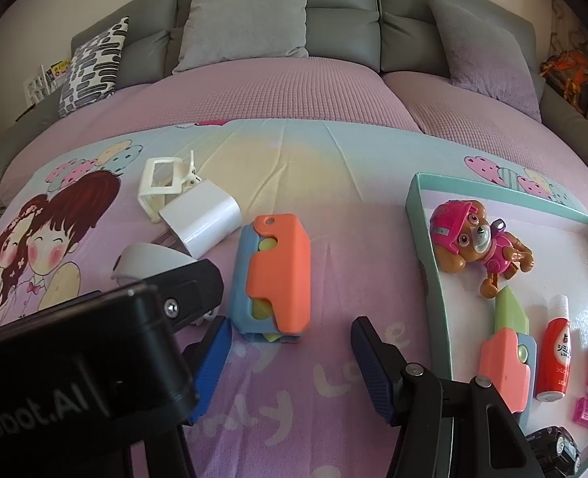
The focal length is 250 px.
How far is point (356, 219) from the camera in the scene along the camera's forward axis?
166 mm

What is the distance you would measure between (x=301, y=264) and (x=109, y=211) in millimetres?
187

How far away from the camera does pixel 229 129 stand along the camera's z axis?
0.864 ft

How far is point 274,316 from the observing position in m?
0.109

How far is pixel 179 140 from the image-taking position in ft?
0.833

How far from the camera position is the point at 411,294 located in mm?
130

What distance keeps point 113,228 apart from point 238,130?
0.168m

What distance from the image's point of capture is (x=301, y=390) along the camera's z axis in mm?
103

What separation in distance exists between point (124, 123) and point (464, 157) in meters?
0.561

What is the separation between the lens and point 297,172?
199mm

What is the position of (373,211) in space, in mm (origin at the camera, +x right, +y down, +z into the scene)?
(56, -20, 170)

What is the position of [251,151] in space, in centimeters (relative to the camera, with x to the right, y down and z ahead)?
(-4.0, -8.3, 22.4)

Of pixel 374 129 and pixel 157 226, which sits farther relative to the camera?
pixel 374 129

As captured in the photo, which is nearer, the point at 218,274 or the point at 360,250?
the point at 218,274

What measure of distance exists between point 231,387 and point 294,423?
36mm

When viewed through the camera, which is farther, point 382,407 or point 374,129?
point 374,129

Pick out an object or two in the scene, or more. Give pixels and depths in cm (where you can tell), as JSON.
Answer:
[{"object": "red glue bottle", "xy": [556, 350]}, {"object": "white charger plug", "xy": [201, 219], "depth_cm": 14.2}, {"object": "teal-rimmed tray", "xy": [425, 253], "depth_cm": 12.5}, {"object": "cream hair clip", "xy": [162, 185], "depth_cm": 16.5}, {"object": "toy car", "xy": [556, 451]}, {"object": "orange-and-blue toy knife", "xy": [272, 281], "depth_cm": 11.9}]

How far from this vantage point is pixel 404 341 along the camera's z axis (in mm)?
113
